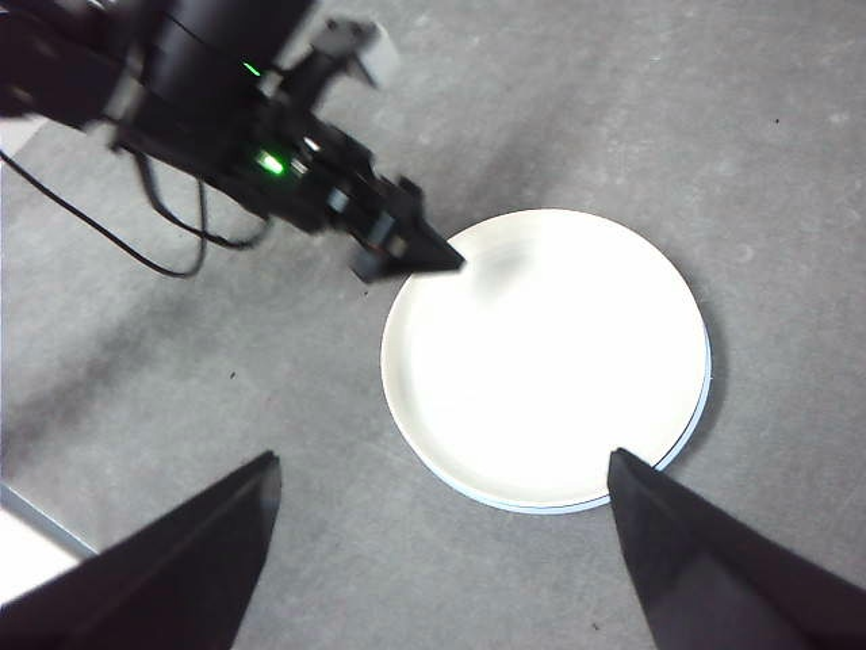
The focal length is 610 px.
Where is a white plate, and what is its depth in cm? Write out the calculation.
Position in the image: (551, 355)
Edge pixels: (410, 443), (680, 275)
Span in the image = sqrt((680 - 410)**2 + (443 - 275)**2) = 318 px
Actual span ~ 20.1 cm
Distance = focal length * actual span / span in the image = 610 * 20.1 / 318 = 38.6 cm
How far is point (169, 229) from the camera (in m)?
0.587
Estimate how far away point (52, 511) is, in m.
0.460
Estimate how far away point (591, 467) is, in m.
0.362
